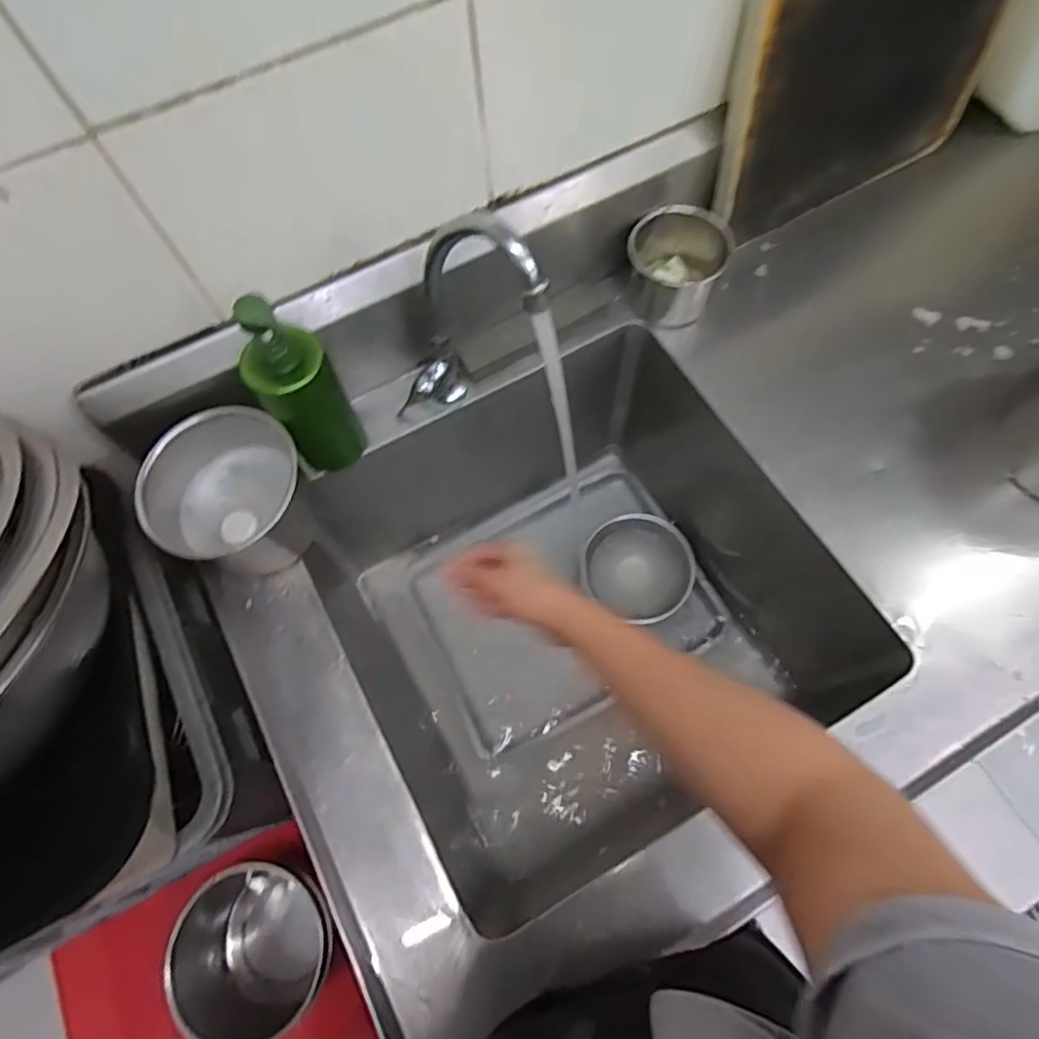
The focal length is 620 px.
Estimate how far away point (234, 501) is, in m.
0.60
